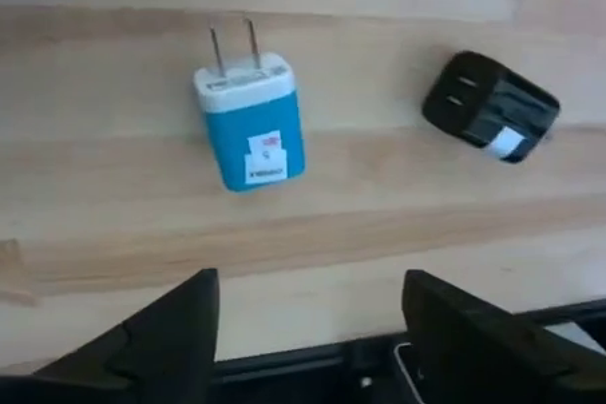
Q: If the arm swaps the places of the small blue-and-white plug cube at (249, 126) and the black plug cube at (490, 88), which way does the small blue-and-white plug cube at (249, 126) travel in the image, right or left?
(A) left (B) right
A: (B)
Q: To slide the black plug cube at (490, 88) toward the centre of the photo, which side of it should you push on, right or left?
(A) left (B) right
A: (B)
